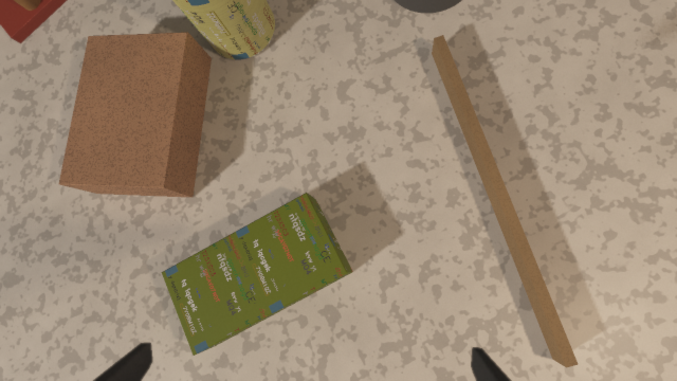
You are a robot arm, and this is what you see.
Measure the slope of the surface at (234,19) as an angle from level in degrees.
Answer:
90
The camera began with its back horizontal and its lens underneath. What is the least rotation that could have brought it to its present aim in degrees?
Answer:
14
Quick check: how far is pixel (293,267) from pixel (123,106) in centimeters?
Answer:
20.1
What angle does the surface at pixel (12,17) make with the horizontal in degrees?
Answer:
0
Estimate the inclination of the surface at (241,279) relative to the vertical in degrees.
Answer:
90
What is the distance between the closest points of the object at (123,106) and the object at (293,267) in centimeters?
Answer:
5.7
